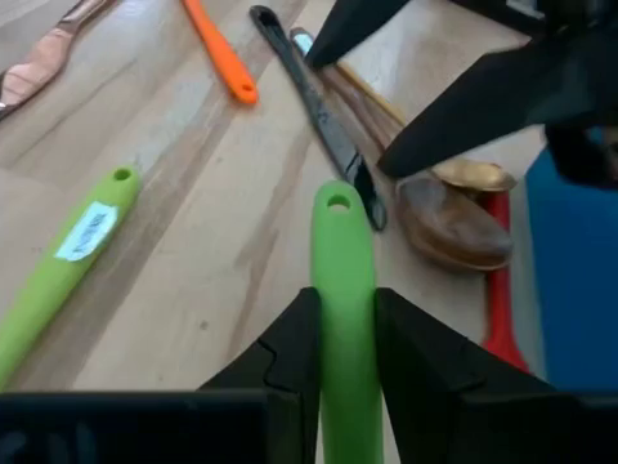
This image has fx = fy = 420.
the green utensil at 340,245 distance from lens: 11.2 centimeters
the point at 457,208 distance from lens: 23.5 centimeters
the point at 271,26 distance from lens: 32.3 centimeters
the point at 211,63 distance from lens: 27.3 centimeters
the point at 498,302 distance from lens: 21.1 centimeters
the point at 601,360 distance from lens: 16.9 centimeters
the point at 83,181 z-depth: 18.6 centimeters
